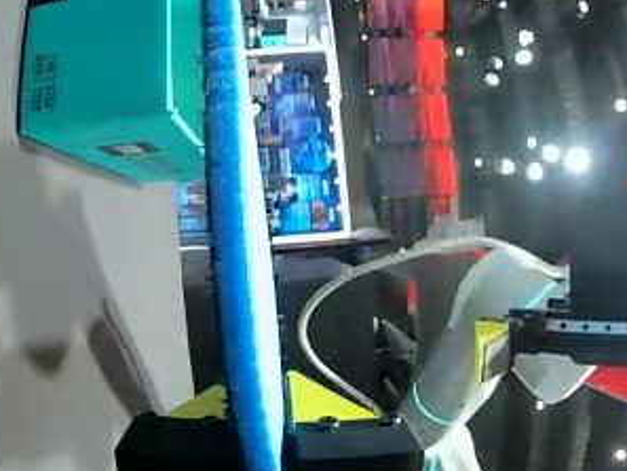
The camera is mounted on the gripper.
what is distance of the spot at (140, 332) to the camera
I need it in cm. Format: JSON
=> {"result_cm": 61.8}
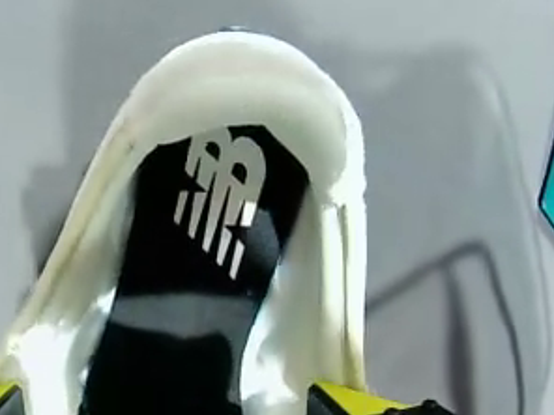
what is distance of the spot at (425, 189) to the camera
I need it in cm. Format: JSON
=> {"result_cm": 21.8}
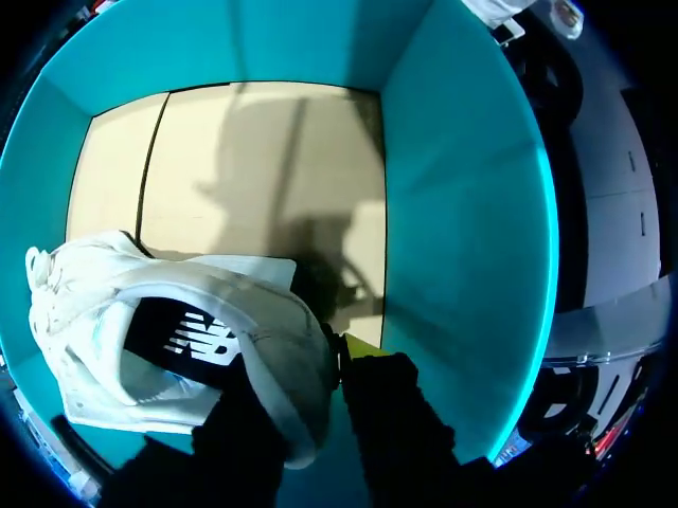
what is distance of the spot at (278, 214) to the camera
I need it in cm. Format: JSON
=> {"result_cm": 16.3}
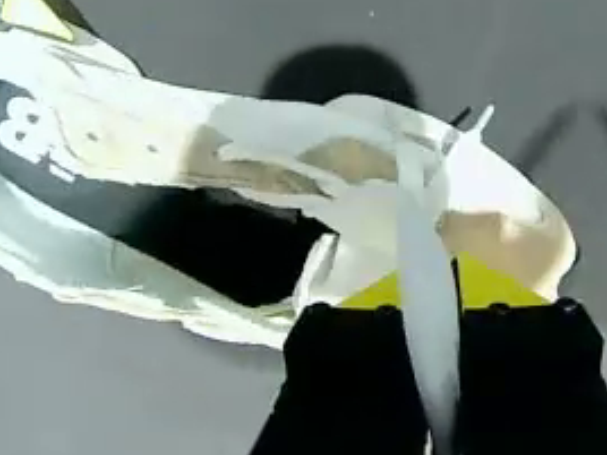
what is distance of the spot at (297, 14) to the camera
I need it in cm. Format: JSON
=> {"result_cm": 19.7}
